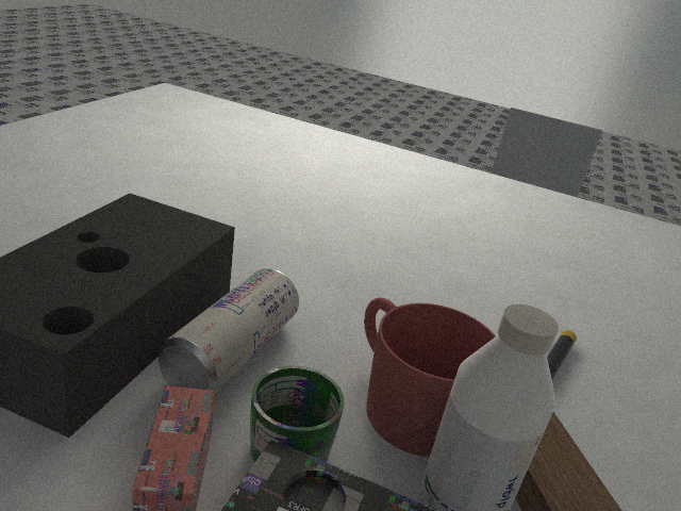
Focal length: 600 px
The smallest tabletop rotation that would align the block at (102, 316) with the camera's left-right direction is 70°.
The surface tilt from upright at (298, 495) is 90°.
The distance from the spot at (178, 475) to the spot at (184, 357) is 105 mm.
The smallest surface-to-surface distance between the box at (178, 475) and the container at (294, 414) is 25 mm.
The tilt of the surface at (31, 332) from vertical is 90°.
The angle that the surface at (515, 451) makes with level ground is 90°.
